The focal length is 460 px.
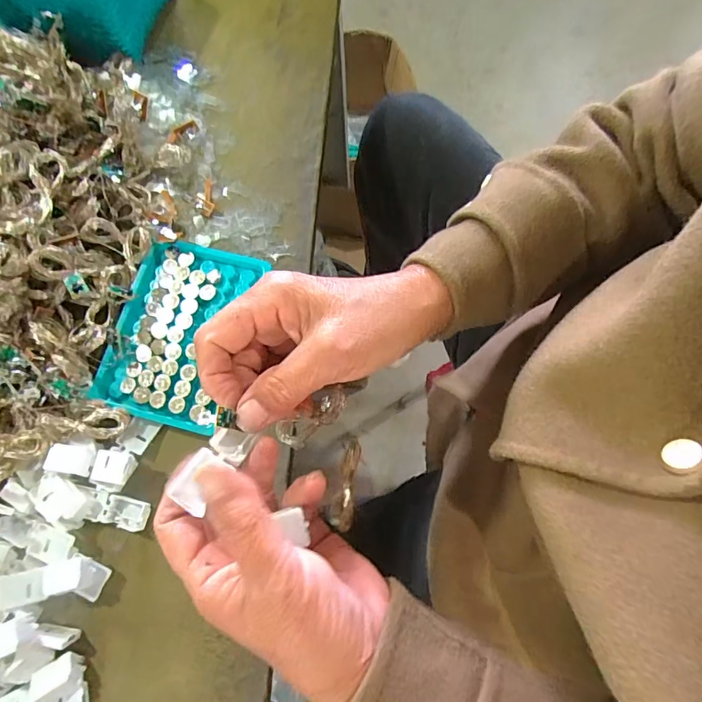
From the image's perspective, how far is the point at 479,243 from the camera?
0.829 ft

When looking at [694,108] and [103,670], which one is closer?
[694,108]

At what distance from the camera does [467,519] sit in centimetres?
36.8

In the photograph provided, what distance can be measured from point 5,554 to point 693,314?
38.7 cm

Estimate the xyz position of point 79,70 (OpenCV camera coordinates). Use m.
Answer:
(-0.211, -0.217, 0.357)

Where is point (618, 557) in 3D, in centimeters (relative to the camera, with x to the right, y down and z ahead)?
(10.2, 7.9, 17.6)

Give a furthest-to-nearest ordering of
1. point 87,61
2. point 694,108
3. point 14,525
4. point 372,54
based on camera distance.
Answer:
1. point 372,54
2. point 87,61
3. point 14,525
4. point 694,108

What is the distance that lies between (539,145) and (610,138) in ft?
4.428

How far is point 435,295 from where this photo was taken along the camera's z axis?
0.243 metres

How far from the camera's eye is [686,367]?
180 mm

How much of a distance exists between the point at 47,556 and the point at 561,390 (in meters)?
0.317

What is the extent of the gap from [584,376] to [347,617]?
0.148 m

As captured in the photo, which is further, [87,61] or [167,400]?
[87,61]

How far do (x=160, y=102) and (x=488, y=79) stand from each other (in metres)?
1.211

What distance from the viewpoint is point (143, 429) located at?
1.040 ft

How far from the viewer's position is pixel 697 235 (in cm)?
17.5

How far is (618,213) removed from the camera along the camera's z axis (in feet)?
0.881

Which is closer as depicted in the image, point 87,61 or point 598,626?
point 598,626

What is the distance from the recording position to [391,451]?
1.000 m

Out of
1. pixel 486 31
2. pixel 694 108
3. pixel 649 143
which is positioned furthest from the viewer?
pixel 486 31

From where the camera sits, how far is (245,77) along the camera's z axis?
1.299 ft

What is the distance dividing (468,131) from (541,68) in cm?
111.7

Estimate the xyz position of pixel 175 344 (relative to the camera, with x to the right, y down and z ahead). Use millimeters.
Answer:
(-123, -5, 321)
